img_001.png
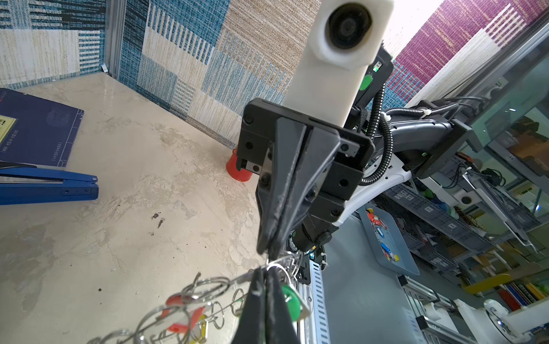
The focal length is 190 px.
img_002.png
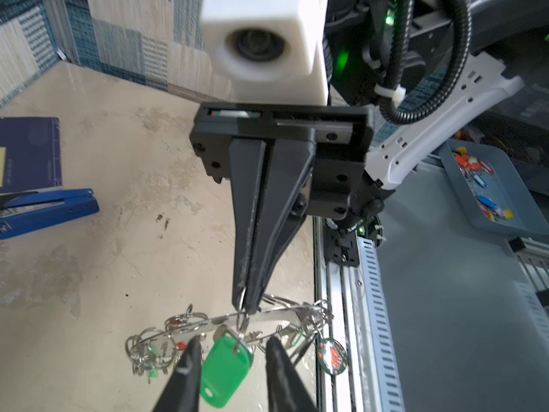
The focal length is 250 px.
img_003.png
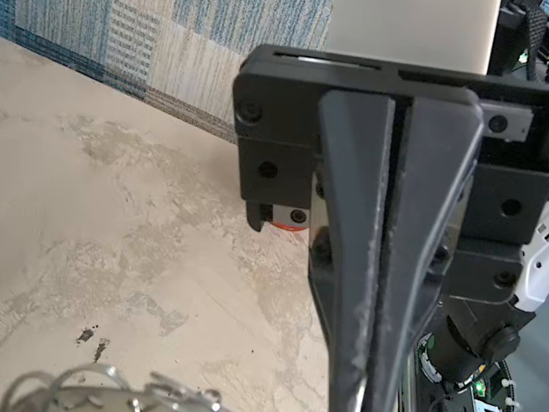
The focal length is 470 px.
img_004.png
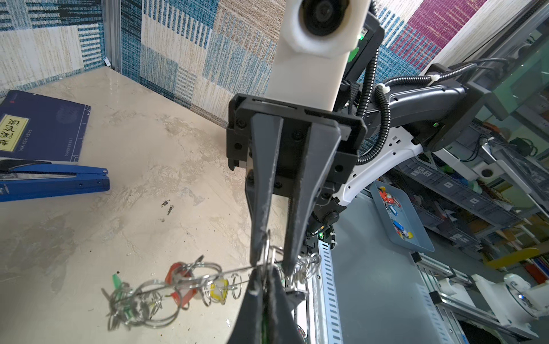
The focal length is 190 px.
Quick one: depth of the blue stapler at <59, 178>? Roughly 13.3 inches from the viewpoint.
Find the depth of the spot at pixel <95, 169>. That's 14.8 inches.
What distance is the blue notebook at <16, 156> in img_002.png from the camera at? Maybe 15.8 inches.
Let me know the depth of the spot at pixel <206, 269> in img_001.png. It's about 15.3 inches away.
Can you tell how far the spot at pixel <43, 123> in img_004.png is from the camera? Looks like 16.0 inches.
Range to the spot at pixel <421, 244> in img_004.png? That's 28.9 inches.
